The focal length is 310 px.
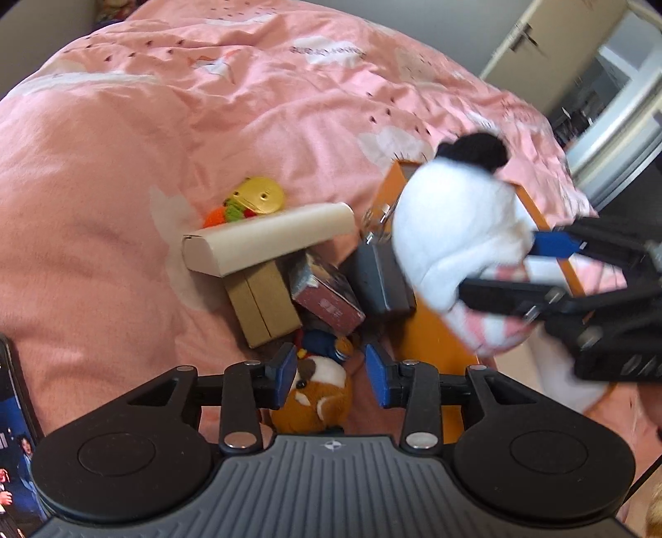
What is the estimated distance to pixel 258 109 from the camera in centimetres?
38.1

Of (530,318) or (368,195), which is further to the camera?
(368,195)

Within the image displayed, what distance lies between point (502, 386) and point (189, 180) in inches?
12.41

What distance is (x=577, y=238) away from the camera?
13.5 cm

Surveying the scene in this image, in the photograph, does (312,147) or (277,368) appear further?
(312,147)

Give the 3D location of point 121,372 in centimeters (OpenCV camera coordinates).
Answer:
(-10.2, 4.7, 11.8)

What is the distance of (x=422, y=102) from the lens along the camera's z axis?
59.1cm

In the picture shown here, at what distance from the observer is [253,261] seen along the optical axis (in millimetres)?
217

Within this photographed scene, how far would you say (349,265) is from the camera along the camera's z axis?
29.8 centimetres

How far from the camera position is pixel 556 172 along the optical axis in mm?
821

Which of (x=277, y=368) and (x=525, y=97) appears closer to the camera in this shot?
(x=277, y=368)

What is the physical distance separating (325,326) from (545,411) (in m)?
0.194

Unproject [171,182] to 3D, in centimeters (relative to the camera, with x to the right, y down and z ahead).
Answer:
(-14.7, -8.5, 24.5)

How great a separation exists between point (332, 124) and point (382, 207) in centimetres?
17.9

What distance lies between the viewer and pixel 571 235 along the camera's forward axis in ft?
0.451

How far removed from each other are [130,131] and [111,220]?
0.342ft

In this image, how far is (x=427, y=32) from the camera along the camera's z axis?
143.8 cm

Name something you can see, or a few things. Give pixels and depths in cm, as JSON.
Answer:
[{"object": "round toy", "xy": [253, 203], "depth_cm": 30.2}, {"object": "long tube box", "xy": [265, 238], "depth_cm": 22.7}, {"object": "open box", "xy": [435, 335], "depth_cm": 23.6}, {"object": "paper box", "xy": [263, 304], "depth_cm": 22.3}, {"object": "dog toy", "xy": [317, 391], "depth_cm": 20.2}, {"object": "flat case", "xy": [379, 277], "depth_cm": 25.9}]
